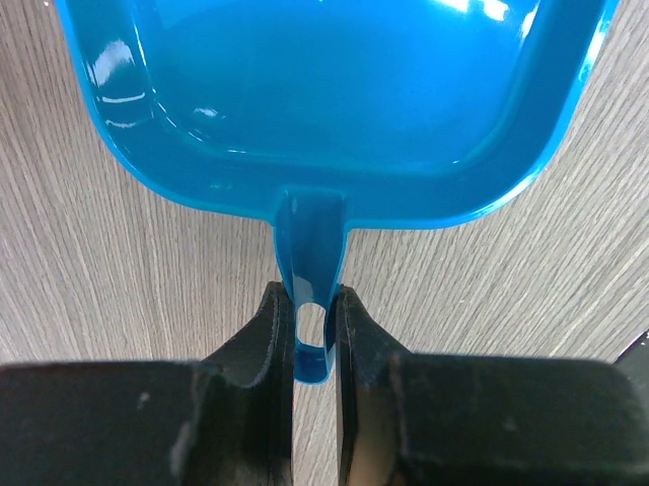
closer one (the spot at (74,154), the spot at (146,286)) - The spot at (74,154).
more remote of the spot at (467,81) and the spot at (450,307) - The spot at (450,307).
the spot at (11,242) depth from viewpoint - 0.188 m.
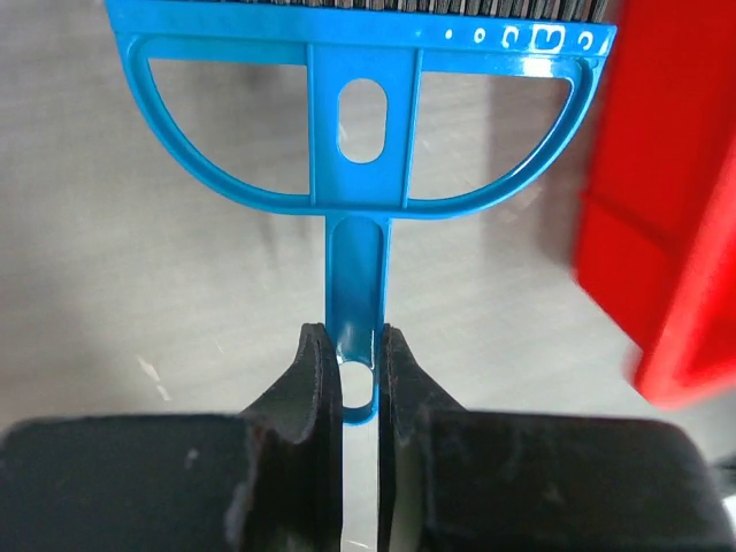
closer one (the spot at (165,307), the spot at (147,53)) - The spot at (147,53).
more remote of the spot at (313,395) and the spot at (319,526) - The spot at (313,395).
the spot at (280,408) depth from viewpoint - 0.078 m.
